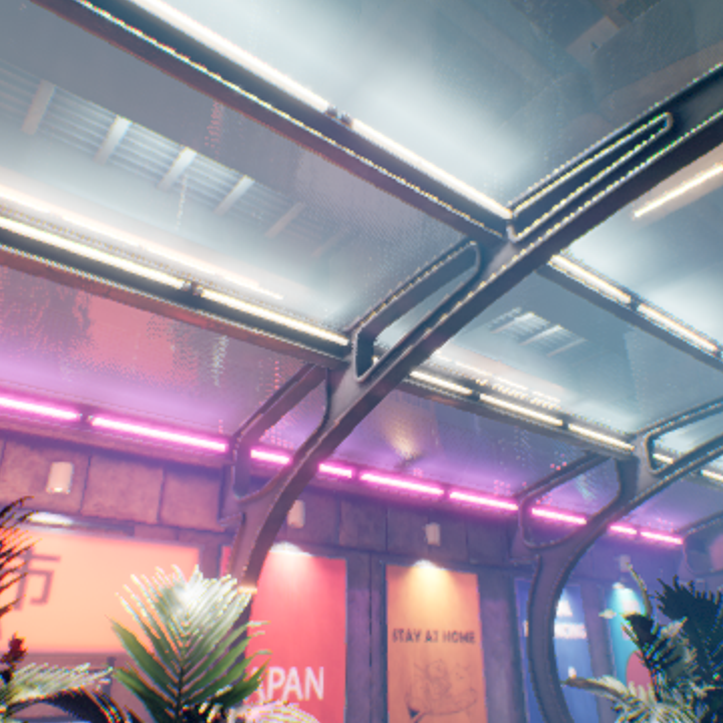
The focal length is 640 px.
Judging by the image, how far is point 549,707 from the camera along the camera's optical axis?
12.7 metres

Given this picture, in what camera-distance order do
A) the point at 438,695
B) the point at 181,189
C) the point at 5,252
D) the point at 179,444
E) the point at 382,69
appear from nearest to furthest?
the point at 5,252 < the point at 179,444 < the point at 438,695 < the point at 382,69 < the point at 181,189

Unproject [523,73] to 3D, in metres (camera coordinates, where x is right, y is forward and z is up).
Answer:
(3.93, 15.43, 6.96)

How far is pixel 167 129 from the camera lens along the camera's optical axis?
48.8ft

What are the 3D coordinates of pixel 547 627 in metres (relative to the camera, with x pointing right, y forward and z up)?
(3.86, 13.17, -5.50)

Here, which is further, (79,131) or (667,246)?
(667,246)

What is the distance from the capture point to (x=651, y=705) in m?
6.59

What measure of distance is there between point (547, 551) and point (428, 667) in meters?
3.48

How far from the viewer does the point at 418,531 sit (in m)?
13.9

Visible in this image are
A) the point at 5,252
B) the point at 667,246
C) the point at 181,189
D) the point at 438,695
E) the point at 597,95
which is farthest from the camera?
the point at 667,246

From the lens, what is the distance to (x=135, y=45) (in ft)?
15.6

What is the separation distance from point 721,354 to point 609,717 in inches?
423

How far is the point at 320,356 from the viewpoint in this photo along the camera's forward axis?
851 centimetres

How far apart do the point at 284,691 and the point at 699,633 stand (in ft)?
21.3

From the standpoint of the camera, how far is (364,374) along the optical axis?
823 cm

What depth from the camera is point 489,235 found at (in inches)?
267

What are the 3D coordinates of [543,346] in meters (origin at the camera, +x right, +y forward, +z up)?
(8.09, 28.23, 0.67)

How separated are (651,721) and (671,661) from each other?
1110 millimetres

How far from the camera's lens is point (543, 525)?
53.5 feet

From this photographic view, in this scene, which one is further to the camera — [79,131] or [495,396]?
[79,131]

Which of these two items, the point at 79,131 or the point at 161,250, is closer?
the point at 79,131

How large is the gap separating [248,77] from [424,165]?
1.76m

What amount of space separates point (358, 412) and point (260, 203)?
12.9 metres
